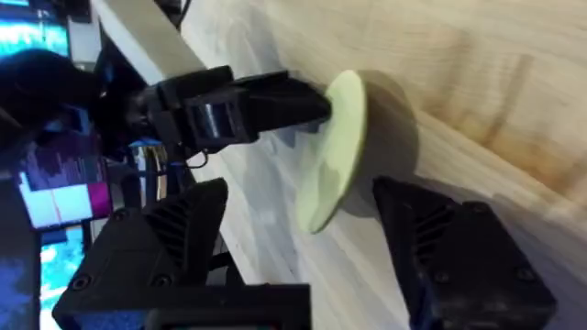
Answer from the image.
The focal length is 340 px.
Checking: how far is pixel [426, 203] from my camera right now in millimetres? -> 176 mm
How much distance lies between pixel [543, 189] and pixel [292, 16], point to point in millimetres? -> 239 mm
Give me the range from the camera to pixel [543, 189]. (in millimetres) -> 148 mm
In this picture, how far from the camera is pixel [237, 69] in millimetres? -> 421 mm
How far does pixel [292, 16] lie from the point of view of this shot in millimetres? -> 302 mm
